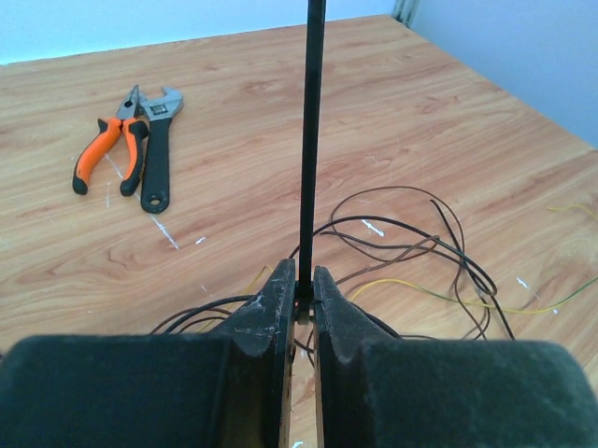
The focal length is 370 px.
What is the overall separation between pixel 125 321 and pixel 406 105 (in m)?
0.426

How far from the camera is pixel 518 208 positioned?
15.42 inches

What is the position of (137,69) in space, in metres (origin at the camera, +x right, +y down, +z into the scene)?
(-0.215, -0.203, 0.464)

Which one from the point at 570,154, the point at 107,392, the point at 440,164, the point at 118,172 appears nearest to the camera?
the point at 107,392

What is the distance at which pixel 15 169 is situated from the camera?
33.2 centimetres

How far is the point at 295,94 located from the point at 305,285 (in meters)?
0.403

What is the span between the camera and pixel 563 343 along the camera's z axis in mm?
292

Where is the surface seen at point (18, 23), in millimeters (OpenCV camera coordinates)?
(-342, -243, 432)

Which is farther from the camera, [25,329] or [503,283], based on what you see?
[503,283]

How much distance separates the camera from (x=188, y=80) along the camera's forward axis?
0.464 meters

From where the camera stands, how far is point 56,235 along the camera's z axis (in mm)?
294

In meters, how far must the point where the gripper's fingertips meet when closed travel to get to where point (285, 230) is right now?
0.182

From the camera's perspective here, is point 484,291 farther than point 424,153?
No

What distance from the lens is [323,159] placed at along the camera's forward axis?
400 mm

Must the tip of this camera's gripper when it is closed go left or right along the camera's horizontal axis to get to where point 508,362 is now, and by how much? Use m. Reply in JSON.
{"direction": "right", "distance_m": 0.019}

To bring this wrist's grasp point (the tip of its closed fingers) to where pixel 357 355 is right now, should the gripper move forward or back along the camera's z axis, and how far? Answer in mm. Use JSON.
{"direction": "back", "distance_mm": 115}

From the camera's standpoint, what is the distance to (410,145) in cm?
43.8

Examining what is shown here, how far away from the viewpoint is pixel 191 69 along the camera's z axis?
482 mm

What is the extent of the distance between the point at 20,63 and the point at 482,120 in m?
0.596

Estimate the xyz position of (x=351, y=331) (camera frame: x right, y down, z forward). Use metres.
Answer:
(0.010, 0.023, 0.081)

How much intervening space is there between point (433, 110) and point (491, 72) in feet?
0.767

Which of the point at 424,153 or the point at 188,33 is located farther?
the point at 188,33

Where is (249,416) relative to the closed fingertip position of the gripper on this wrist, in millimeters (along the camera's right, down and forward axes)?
(-6, 4, -107)

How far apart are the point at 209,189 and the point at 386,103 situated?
0.281m

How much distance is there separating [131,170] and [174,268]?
0.106 m

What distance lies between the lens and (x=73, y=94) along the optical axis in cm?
41.5

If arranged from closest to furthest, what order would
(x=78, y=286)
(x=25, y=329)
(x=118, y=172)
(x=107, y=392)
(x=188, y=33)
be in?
(x=107, y=392)
(x=25, y=329)
(x=78, y=286)
(x=118, y=172)
(x=188, y=33)
